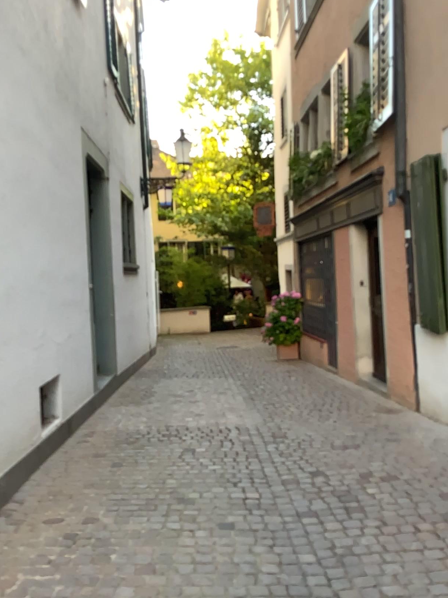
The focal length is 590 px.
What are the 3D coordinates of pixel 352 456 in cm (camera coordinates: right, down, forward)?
(95, 116, 440)

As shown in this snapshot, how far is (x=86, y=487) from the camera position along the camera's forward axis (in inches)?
148

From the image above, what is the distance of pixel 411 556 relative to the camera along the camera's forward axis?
2789 millimetres

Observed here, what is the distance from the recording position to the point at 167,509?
11.2 ft

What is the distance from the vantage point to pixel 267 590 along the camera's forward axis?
2.52 m

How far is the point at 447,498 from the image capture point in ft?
11.3

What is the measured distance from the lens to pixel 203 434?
198 inches

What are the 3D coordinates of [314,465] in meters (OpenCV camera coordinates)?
(0.65, 1.19, 4.26)

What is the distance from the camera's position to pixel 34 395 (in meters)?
4.31

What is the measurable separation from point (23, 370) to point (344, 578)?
8.19 feet

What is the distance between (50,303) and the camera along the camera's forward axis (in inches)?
189

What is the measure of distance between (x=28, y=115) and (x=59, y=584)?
3.37 m

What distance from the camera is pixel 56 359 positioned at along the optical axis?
4.91 metres

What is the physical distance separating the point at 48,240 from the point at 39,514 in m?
2.28

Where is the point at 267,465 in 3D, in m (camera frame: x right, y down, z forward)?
(0.31, 1.19, 4.26)
